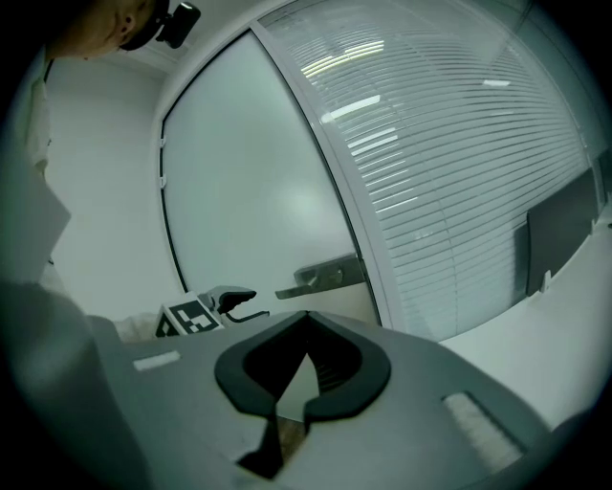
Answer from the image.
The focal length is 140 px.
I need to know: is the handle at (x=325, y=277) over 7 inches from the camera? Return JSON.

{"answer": true}

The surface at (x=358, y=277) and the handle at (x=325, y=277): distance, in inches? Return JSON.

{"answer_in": 3.0}

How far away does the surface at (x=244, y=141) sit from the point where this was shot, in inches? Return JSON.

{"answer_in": 15.2}

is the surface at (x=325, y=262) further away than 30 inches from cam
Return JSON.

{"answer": false}

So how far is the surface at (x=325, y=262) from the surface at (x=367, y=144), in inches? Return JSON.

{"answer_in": 11.6}

